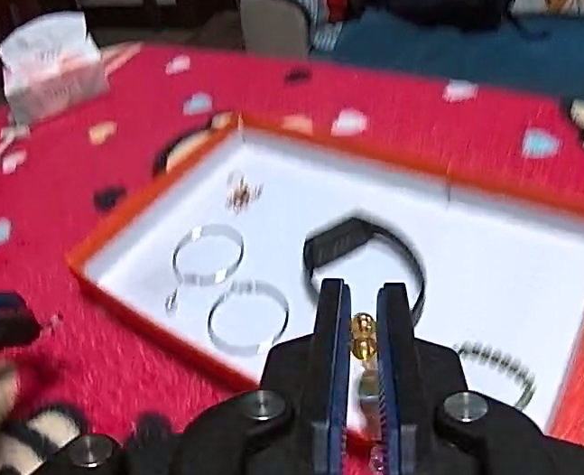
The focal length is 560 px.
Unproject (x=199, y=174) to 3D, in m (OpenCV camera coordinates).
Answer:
(-0.073, -0.047, 0.427)

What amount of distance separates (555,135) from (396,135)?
13.3 cm

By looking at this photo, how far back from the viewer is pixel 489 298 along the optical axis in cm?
30.7

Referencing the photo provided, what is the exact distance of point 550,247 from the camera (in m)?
0.322

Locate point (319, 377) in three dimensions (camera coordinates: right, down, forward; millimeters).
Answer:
(4, 24, 93)

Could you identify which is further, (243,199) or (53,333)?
(243,199)

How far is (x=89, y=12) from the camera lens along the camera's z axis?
292.6 cm

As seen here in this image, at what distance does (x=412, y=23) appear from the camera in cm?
140.5

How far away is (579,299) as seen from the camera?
0.290m

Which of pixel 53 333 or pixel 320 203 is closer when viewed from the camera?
pixel 53 333

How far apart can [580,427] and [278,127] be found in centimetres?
30.5

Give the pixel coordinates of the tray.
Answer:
(141, 309)

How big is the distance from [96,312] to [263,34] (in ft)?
3.989

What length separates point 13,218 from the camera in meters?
0.446

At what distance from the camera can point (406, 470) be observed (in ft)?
0.243

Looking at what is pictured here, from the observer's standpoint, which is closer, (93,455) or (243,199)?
(93,455)

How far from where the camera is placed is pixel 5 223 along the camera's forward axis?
1.446ft

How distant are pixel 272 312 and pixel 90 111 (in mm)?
370
